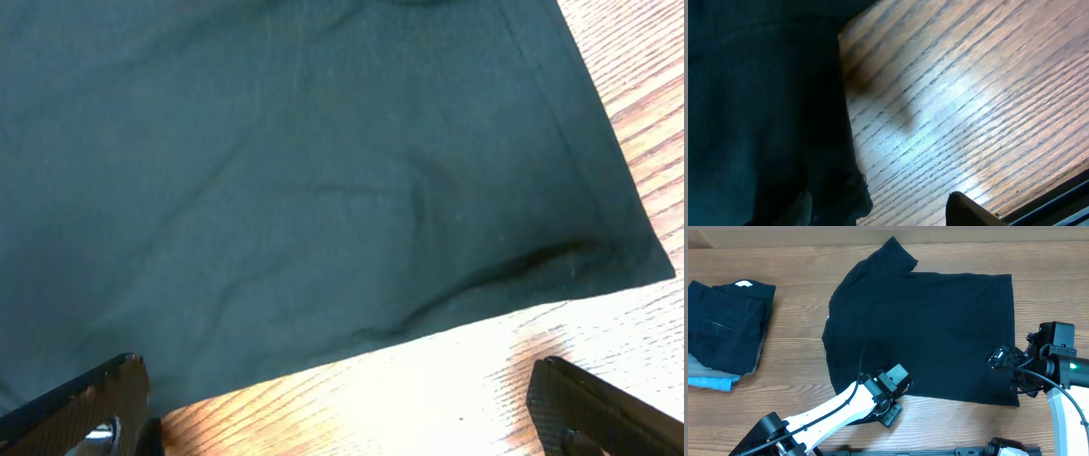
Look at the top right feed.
the black fabric at [741, 113] side relative to gripper (left/right): Left
the dark rail at [1066, 201] left/right of gripper: Right
TCP to the dark rail at [1066, 201] along tool axis: 4 cm
the black fabric at [741, 113] depth value: 10 cm
